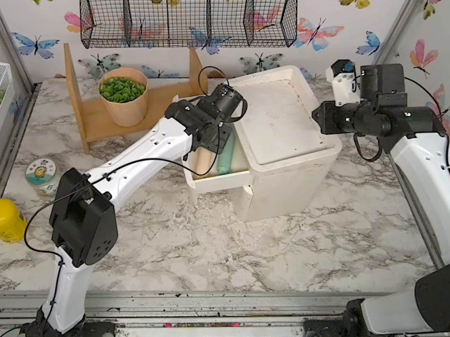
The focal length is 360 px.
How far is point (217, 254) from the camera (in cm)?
87.3
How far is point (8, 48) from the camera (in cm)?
109.9
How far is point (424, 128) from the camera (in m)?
0.528
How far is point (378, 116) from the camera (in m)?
0.570
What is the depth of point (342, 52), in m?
1.166
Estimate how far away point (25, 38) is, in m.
1.125
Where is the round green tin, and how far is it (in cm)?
(40, 171), 92.4 cm
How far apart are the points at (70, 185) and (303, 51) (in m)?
0.924
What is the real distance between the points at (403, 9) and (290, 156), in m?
0.629
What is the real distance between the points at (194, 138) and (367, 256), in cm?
59.0
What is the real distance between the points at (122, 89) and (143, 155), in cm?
42.7
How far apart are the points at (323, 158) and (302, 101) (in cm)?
17.4
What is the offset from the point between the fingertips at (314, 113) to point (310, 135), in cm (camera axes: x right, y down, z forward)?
-1.4, 5.0, -1.5
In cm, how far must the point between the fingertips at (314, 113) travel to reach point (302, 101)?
5.7
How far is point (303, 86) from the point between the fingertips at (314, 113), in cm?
7.8
